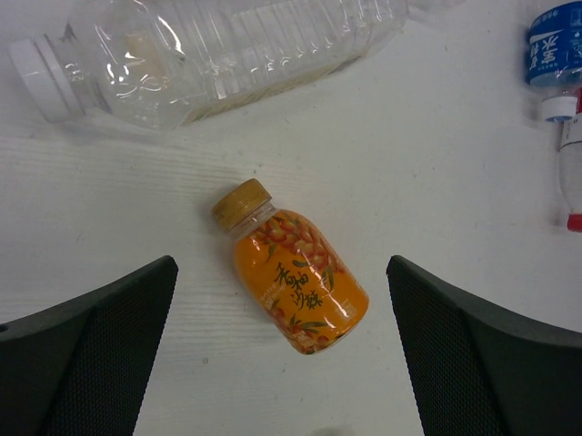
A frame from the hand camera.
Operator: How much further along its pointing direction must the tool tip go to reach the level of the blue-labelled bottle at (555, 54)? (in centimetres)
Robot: 29.7 centimetres
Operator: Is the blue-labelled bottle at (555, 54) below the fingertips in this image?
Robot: No
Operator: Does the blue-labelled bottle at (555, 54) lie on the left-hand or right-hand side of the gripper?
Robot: Right
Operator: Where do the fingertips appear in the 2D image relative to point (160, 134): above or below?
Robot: Below
